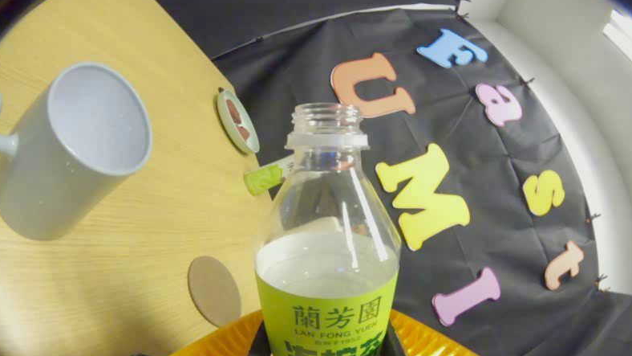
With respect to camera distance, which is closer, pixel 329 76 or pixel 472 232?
pixel 472 232

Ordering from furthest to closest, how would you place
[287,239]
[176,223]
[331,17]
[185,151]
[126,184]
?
[331,17], [185,151], [176,223], [126,184], [287,239]

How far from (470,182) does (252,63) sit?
3.356 ft

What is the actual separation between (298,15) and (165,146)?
3.294ft

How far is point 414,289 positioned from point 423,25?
4.524 ft

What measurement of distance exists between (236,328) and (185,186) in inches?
11.50

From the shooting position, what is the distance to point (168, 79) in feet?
1.367

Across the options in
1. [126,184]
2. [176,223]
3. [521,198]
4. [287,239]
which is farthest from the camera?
[521,198]

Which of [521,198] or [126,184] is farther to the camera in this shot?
[521,198]

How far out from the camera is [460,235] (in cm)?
76.5

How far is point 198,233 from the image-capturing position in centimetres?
31.8

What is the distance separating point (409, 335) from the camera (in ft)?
0.313

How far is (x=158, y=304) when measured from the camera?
17.6 cm

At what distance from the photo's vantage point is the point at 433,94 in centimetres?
91.2

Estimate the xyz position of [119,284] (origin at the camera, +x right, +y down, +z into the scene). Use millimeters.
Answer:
(-161, 90, 142)

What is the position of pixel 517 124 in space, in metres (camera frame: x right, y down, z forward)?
(0.853, -0.298, 0.834)

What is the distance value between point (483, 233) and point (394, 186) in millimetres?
383

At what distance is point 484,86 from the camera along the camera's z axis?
0.887 m

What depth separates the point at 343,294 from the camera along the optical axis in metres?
0.084

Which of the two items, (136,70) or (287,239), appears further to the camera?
(136,70)

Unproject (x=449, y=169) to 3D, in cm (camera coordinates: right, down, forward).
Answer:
(47.1, -4.4, 83.2)

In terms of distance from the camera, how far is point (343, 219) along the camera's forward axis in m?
0.094

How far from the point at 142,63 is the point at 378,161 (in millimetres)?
762
